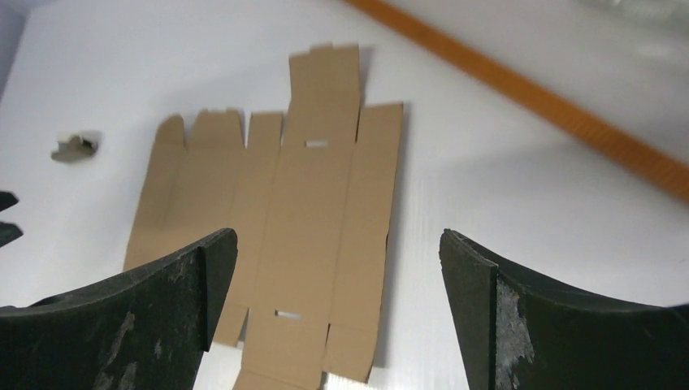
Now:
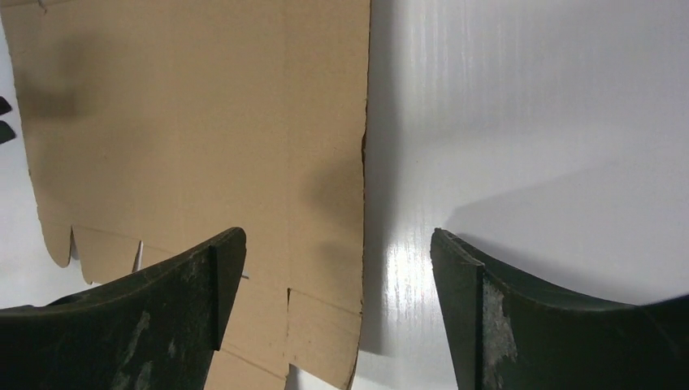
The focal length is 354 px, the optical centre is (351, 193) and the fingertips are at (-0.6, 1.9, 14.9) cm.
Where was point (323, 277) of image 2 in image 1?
[354, 312]
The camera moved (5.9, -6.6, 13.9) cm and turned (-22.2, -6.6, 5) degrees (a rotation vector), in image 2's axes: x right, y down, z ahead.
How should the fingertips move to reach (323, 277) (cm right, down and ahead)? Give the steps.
In image 1: (354, 312)
Lens distortion: small
Corrected for the turn = (354, 312) rotated by (22.2, 6.6, -5) degrees = (398, 169)
Disparity in y = 169 - 277 = -108 px
Pixels from centre = 169 - 193 = -24 px
Depth = (focal length * move down - pixels from centre * move ahead) / disparity = (354 * (-6.6) - (-24) * 13.9) / (-108) = (-2336.4 - (-333.6)) / (-108) = -2002.8 / (-108) = 18.5 cm
Right of the camera = (x - centre x) * depth / focal length = (323 - 351) * 18.5 / 354 = -1.5 cm
Down from the camera = (y - centre y) * depth / focal length = (277 - 193) * 18.5 / 354 = 4.4 cm
Offset = (right, down, depth) - fingertips = (-1.5, 4.4, 18.5) - (-0.6, 1.9, 14.9) = (-0.9, 2.5, 3.6) cm
If I closed now, would that point be between the fingertips? no
